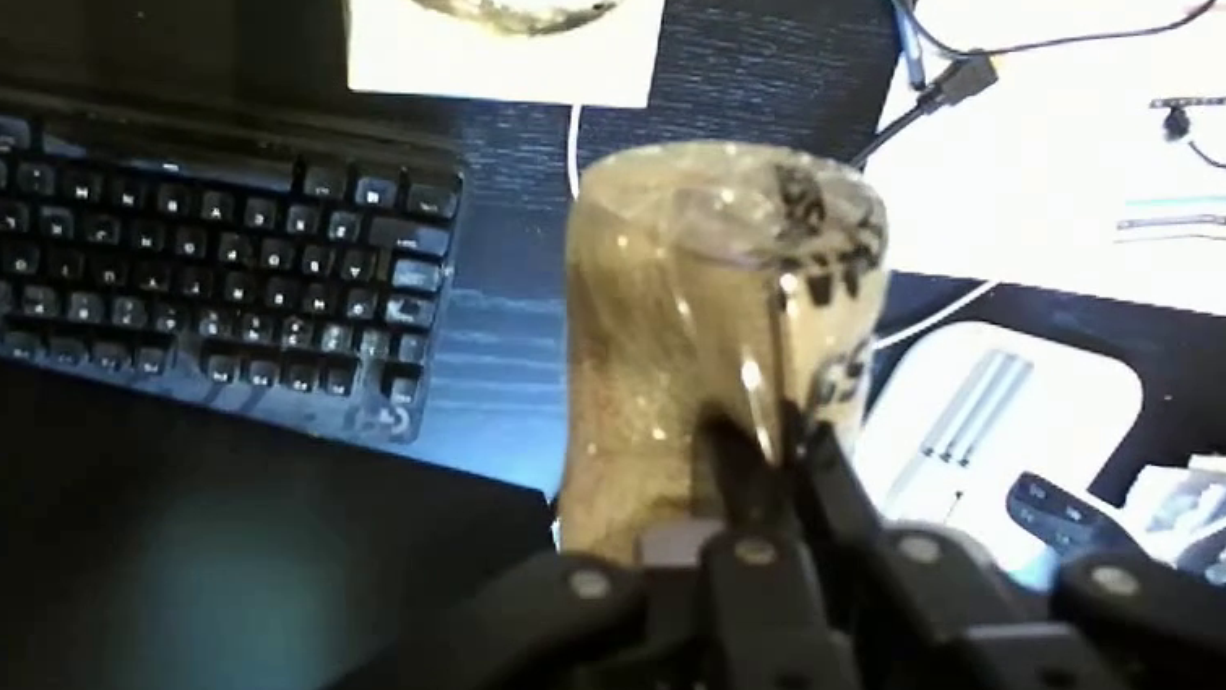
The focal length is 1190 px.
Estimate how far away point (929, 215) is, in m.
0.631
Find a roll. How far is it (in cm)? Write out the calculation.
Pixel: (650, 323)
Opposite edges: (566, 349), (867, 359)
Size in the image = √((867 − 566)² + (359 − 349)²) = 301 px
Actual size ≈ 4.3 cm
Distance = focal length × actual size ÷ size in the image = 1190 × 4.3 ÷ 301 = 17.0 cm
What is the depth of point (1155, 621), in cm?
11.5
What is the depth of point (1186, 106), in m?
0.625
